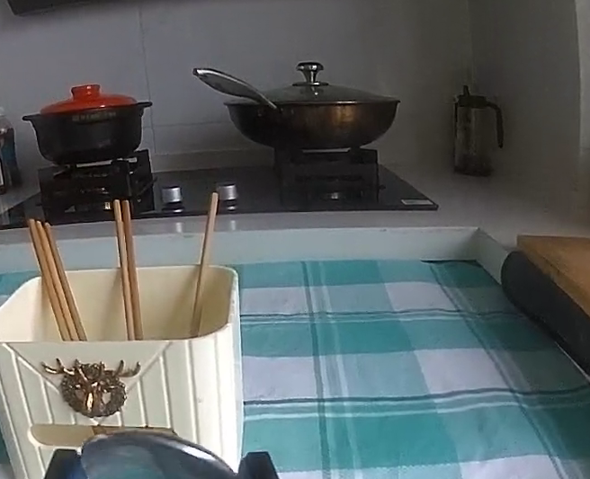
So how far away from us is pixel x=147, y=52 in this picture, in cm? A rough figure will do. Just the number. 123
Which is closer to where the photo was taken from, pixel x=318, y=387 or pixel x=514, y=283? pixel x=318, y=387
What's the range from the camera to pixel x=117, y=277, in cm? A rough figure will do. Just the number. 41
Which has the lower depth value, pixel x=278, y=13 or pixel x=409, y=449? pixel x=409, y=449
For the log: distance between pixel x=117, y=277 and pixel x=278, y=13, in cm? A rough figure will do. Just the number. 100
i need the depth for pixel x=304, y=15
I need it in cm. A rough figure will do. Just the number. 123
